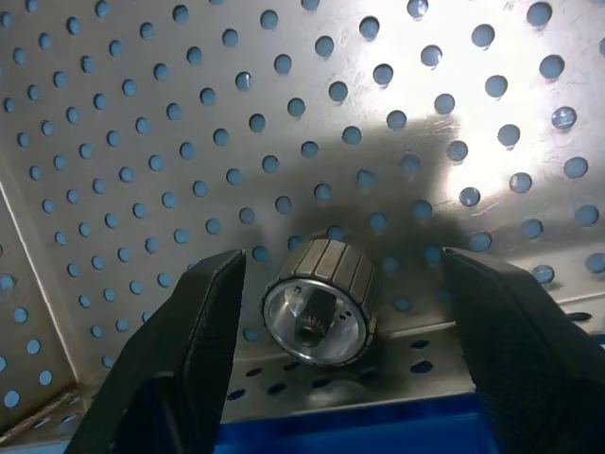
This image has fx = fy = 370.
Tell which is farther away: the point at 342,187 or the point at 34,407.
the point at 34,407
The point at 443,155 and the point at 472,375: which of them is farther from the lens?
the point at 443,155
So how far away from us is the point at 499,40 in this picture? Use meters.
0.106 m
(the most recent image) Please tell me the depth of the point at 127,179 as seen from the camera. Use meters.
0.150 m
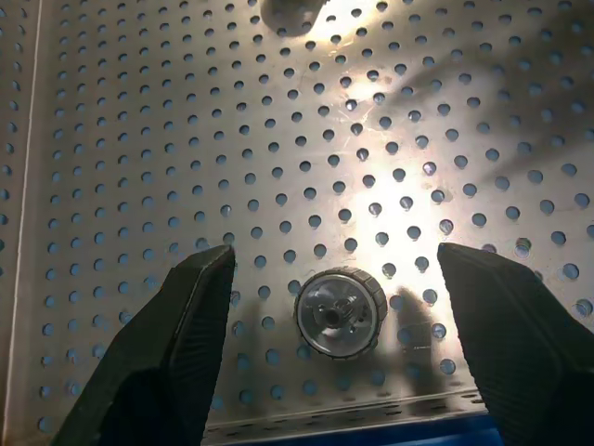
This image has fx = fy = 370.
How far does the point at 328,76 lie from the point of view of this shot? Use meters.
0.200 m
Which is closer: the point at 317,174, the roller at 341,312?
the roller at 341,312
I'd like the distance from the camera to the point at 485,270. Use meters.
0.082 m
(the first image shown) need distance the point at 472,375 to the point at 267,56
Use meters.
0.114 m
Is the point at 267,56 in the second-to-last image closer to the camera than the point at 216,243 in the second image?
yes
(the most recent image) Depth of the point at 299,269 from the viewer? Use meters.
0.175 m
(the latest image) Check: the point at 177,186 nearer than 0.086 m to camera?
no
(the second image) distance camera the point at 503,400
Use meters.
0.074 m
